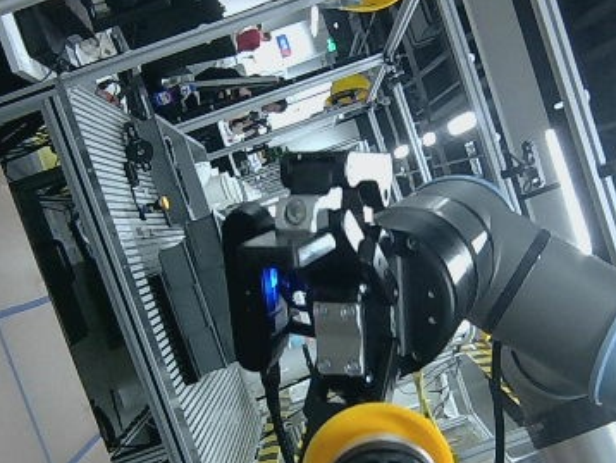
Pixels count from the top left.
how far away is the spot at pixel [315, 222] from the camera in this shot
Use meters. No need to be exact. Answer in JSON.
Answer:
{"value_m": 0.28}
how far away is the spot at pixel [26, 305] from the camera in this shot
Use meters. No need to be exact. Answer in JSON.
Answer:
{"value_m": 1.21}
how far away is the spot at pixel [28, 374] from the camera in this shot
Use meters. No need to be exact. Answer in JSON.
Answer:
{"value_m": 1.13}
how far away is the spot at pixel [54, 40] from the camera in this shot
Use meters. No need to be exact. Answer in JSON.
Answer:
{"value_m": 2.06}
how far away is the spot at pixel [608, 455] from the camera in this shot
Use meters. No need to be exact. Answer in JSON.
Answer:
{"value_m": 0.54}
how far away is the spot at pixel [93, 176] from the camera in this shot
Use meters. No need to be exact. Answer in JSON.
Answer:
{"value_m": 1.90}
